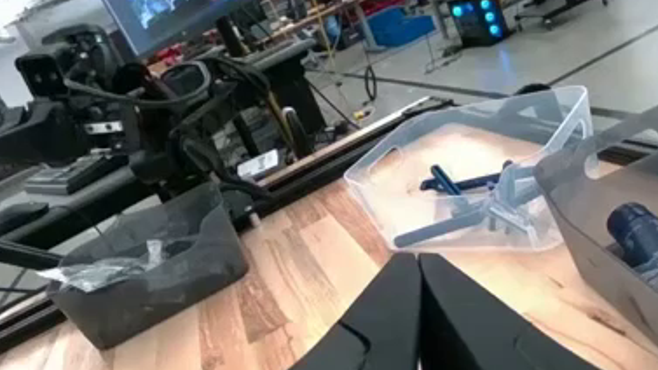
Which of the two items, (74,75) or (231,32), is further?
(231,32)

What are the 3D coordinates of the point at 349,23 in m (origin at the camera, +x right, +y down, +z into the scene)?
(0.156, -1.163, 4.080)

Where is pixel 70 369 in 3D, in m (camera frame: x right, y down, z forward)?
(-0.267, 0.191, 0.604)

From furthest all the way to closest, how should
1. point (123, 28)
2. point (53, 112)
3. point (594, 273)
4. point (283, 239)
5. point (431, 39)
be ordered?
point (431, 39)
point (123, 28)
point (283, 239)
point (53, 112)
point (594, 273)

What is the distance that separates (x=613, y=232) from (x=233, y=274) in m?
0.391

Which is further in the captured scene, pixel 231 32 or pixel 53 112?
pixel 231 32

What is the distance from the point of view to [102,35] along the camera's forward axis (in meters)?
0.658

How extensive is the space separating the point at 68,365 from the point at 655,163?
592 mm

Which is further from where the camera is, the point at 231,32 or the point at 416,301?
the point at 231,32

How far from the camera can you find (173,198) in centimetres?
73.3

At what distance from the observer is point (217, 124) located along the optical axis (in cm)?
84.5

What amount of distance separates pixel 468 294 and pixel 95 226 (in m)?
1.172

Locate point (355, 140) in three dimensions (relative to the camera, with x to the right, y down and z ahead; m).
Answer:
(0.039, -0.064, 0.822)

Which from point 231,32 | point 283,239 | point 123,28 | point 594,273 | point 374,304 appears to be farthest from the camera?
point 123,28

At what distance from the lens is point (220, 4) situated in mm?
1013

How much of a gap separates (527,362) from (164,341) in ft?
1.800

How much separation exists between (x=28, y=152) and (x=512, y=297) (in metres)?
0.450

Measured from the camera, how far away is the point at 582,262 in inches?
14.20

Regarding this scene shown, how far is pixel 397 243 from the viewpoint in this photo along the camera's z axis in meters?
0.520

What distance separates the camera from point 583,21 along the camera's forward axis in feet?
10.511

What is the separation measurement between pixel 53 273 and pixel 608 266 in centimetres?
55.2

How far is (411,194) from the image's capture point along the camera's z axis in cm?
60.8

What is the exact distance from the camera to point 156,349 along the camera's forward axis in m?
0.559
